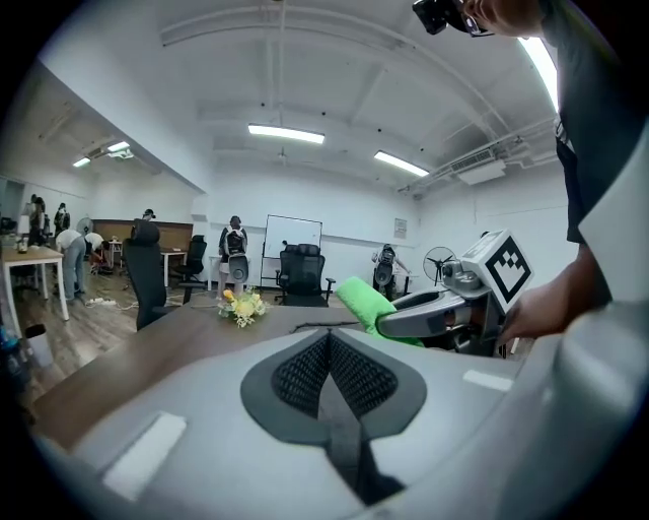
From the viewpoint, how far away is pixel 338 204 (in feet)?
11.645

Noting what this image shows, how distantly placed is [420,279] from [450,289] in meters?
4.493

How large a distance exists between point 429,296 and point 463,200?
4.125 meters

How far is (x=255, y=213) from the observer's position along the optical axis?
313.2cm

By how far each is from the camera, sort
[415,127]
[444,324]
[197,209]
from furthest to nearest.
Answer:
[197,209] → [415,127] → [444,324]

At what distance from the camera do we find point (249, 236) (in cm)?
317.9

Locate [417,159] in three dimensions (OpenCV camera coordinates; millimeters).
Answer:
(1990, -2100, 2739)

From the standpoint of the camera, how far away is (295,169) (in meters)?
3.276

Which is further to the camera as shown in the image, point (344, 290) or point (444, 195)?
point (444, 195)

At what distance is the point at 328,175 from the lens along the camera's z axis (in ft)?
11.351

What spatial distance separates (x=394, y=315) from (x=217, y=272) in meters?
3.888

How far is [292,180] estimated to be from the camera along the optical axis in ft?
10.751

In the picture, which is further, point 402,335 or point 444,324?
point 402,335

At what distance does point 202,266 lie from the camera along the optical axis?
2.735 meters

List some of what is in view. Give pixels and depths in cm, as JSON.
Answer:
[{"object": "cloth", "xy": [362, 300], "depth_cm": 17.3}]

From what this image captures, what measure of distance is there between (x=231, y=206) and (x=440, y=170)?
15.292 feet

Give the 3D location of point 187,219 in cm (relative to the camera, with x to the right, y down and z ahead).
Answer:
(-324.6, -83.7, 279.2)

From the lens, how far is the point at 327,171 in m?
3.451
